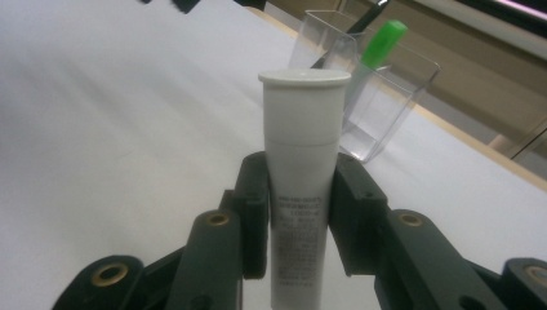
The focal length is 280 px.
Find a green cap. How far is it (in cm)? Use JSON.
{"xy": [382, 43], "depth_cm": 23.5}
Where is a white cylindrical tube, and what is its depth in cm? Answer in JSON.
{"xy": [302, 91], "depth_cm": 7.3}
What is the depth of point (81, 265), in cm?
14.9
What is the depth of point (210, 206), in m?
0.199
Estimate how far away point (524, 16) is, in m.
0.996
